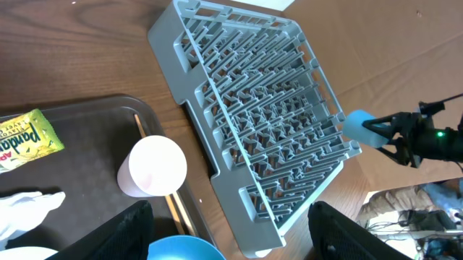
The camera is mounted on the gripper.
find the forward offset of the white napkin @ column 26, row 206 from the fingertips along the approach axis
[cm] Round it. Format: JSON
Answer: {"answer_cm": 11}
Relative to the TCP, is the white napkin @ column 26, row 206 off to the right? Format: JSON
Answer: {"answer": false}
